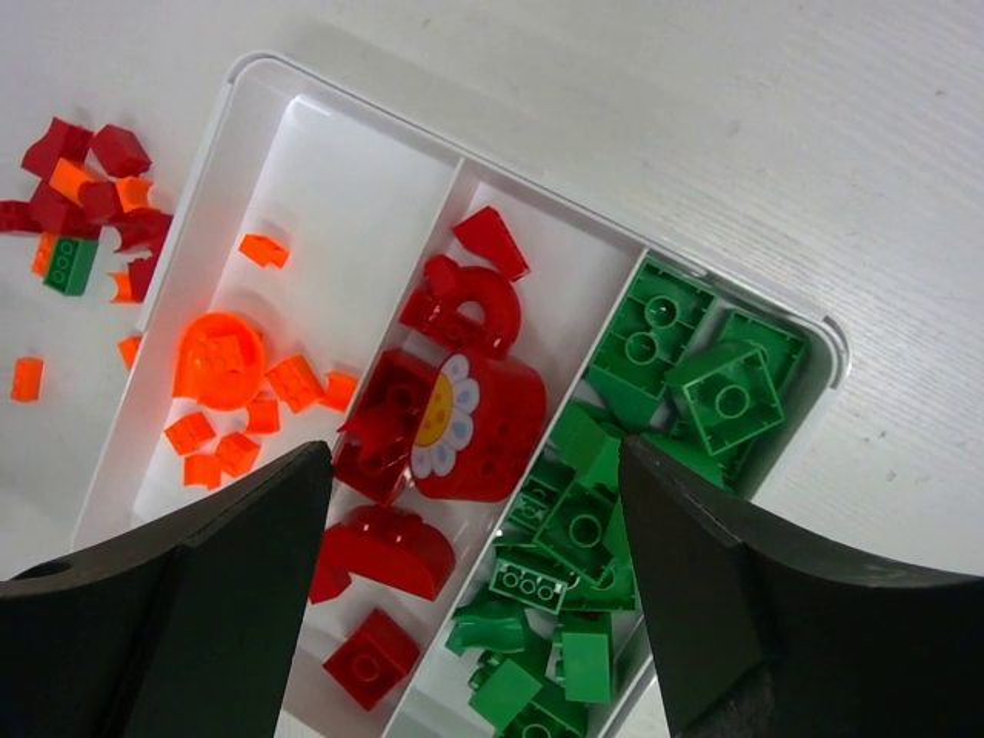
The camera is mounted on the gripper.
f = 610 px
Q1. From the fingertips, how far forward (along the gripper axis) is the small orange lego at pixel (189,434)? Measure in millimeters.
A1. 91 mm

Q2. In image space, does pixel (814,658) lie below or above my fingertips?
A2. below

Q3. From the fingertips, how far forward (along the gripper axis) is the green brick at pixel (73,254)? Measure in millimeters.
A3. 166 mm

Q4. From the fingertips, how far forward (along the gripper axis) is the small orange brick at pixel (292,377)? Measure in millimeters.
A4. 100 mm

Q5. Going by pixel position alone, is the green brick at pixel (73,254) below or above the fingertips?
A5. above

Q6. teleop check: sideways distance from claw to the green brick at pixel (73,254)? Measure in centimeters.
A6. left: 21.2 cm

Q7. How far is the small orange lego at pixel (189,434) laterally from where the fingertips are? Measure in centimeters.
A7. left: 14.7 cm

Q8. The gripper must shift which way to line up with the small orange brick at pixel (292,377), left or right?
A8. left

